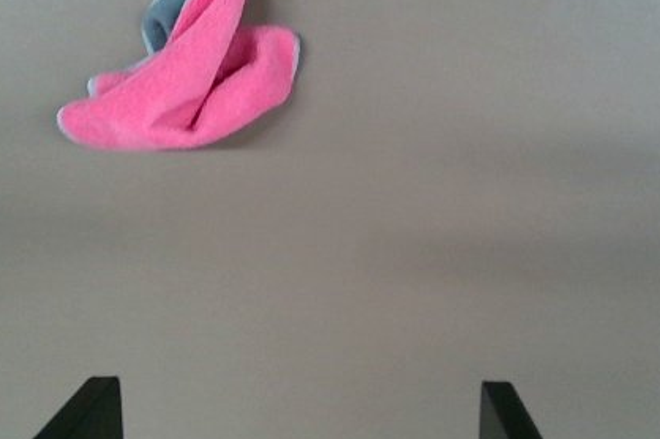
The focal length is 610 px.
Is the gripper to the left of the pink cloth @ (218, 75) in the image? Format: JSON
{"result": false}

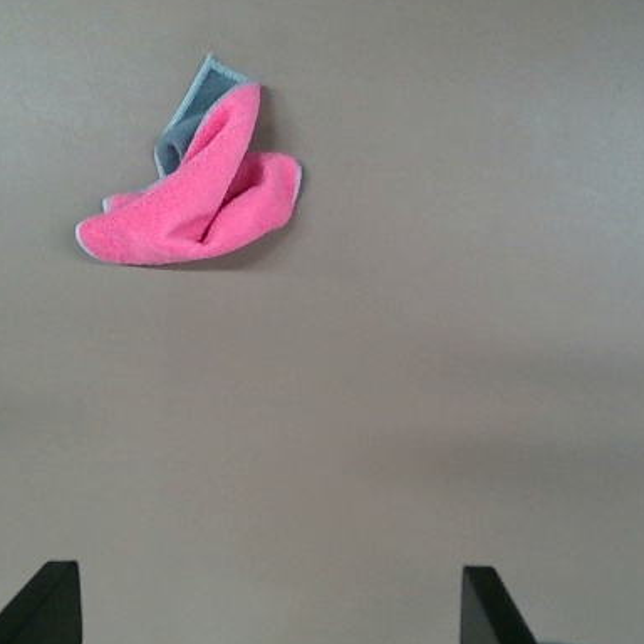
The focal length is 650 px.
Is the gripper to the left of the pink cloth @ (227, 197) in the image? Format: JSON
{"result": false}

